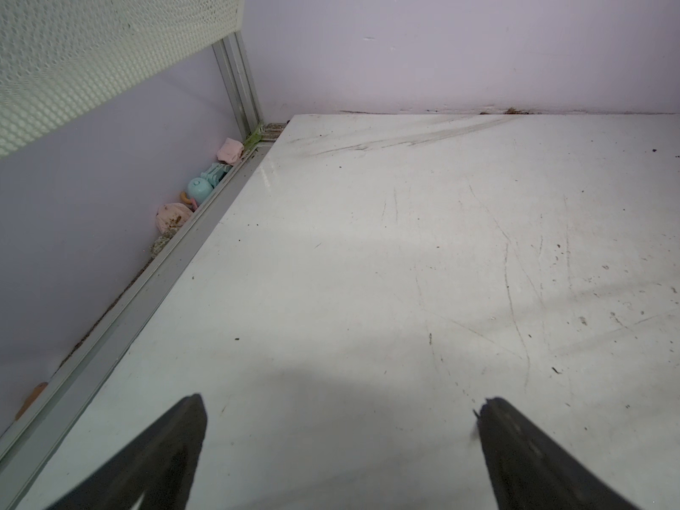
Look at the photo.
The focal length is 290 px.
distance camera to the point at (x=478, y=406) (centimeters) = 15.4
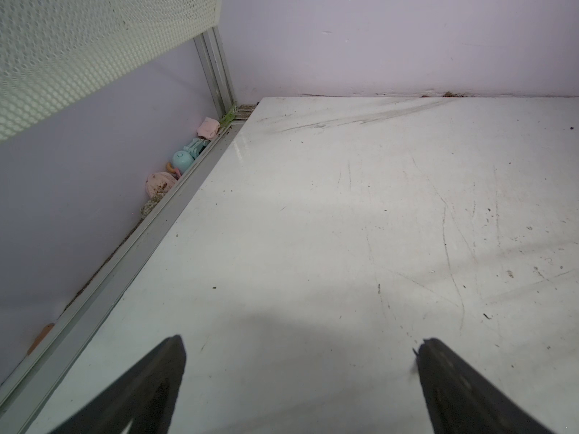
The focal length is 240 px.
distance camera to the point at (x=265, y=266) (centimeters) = 20.8
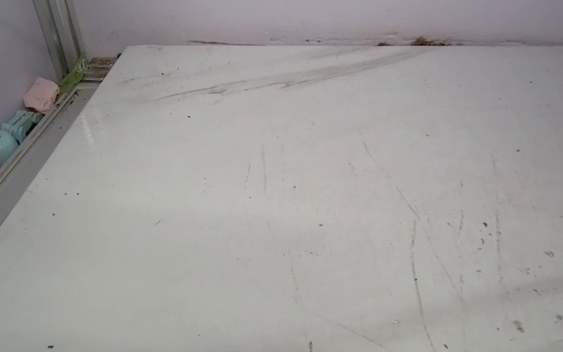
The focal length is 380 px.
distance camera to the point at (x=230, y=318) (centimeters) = 18.9
